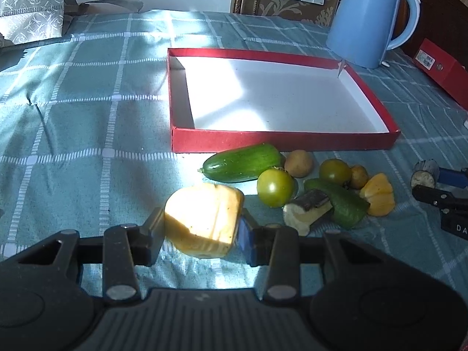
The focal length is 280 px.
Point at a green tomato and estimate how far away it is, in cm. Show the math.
Location: (275, 186)
Opposite edges: (262, 202), (286, 172)
Size in pixels = √((286 - 262)² + (202 - 172)²) = 38 px
True size ≈ 3.5 cm
Depth = focal length × true size / size in pixels = 280 × 3.5 / 38 = 25.8 cm
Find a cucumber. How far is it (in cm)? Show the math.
Location: (240, 164)
Opposite edges: (202, 172), (282, 156)
Size in pixels = √((282 - 202)² + (172 - 156)²) = 82 px
True size ≈ 7.9 cm
Depth = focal length × true size / size in pixels = 280 × 7.9 / 82 = 27.0 cm
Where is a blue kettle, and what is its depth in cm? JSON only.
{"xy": [362, 25], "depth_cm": 49.6}
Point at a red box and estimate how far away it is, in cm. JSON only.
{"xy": [228, 101], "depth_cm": 35.8}
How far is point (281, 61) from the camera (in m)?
0.426
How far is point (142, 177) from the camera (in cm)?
25.7
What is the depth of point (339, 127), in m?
0.351
